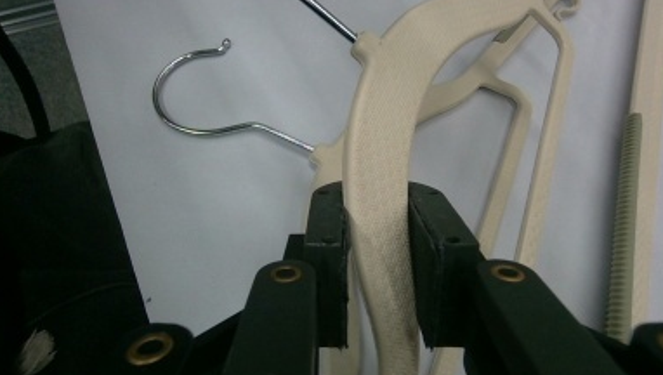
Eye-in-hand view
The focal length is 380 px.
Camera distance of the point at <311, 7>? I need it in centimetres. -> 18.9 cm
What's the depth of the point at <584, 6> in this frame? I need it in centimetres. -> 20.8 cm
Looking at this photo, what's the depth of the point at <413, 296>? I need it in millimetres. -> 81 mm
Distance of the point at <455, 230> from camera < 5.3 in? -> yes
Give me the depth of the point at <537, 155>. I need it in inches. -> 6.2 in
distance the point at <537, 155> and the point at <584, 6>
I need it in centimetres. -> 11.5 cm
